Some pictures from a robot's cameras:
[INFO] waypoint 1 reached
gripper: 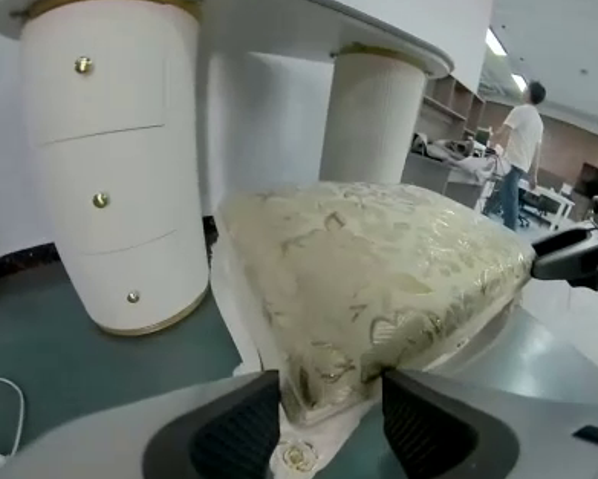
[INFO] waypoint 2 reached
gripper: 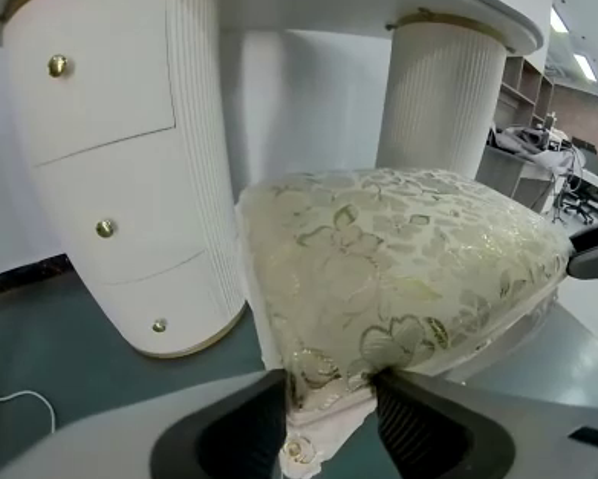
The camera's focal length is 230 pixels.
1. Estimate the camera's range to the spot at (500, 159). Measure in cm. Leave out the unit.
84.9
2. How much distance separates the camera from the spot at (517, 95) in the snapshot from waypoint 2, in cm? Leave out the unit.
97.9
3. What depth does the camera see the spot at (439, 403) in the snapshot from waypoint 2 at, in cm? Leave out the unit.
5.7
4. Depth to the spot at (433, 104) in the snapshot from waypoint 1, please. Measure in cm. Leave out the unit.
122.3
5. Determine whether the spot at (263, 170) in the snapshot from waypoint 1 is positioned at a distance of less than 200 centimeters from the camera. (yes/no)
yes
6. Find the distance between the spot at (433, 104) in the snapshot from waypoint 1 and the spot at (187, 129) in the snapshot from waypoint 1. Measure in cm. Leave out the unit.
147.0
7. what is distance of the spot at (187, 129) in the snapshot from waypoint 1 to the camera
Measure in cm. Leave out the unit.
45.5
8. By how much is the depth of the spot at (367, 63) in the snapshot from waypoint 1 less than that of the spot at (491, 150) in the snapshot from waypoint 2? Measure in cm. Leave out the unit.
35.3
